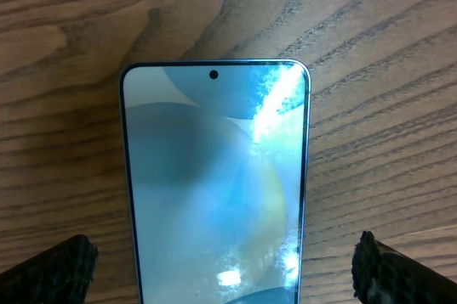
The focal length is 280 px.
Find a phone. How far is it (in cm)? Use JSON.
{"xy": [214, 113], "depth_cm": 10.8}
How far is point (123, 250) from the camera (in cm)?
13.4
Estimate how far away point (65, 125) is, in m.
0.119
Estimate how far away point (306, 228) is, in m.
0.132
